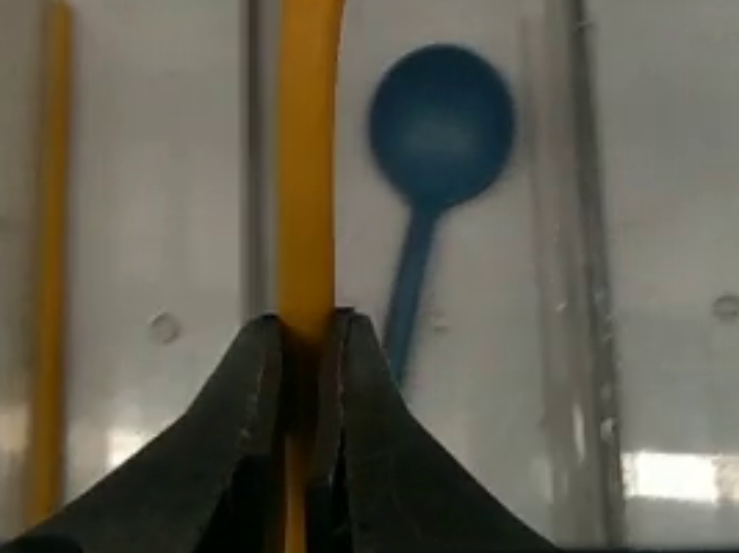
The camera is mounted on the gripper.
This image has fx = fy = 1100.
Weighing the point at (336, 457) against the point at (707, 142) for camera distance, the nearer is the point at (336, 457).
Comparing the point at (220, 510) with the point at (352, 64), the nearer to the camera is the point at (220, 510).
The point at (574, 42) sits 12.8 inches from the camera.
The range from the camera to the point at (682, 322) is 12.1 inches.
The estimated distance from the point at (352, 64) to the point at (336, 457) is 9.9 inches.
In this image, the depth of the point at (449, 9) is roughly 13.1 inches.
